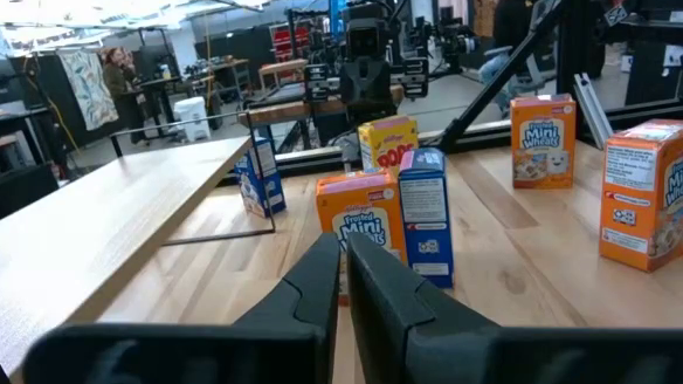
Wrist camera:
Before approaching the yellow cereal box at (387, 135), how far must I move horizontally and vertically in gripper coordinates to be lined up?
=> right by 0.089 m, then down by 0.053 m
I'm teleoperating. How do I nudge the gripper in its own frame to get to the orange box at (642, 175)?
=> right by 0.270 m, then down by 0.045 m, then forward by 0.206 m
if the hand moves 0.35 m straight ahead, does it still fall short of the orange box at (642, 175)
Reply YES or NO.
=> NO
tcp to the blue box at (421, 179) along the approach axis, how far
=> 0.221 m
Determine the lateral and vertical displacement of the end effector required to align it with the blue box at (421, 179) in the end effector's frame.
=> right by 0.087 m, then down by 0.055 m
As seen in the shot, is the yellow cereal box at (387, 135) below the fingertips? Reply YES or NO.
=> NO
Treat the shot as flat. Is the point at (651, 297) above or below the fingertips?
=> below
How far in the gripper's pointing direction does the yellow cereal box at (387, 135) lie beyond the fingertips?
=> 0.394 m
